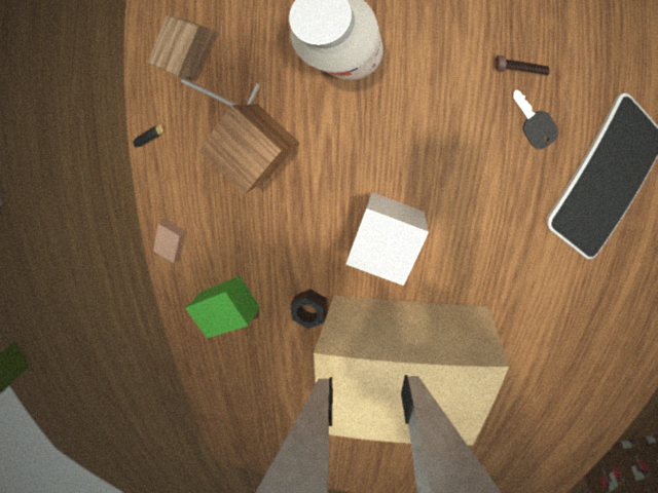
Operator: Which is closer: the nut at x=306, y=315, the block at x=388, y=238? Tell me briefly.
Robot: It's the block.
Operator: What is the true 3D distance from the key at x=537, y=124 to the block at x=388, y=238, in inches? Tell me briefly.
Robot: Roughly 6.0 in in a straight line.
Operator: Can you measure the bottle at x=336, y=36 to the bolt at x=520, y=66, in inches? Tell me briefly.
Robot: Around 6.2 in, point to point.
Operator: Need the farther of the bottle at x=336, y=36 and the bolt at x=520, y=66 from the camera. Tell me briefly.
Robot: The bolt, I'd say.
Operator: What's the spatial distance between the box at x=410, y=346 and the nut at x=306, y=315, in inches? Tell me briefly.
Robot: I get 4.6 in.
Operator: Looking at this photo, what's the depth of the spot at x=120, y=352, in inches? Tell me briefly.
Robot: 57.9 in.
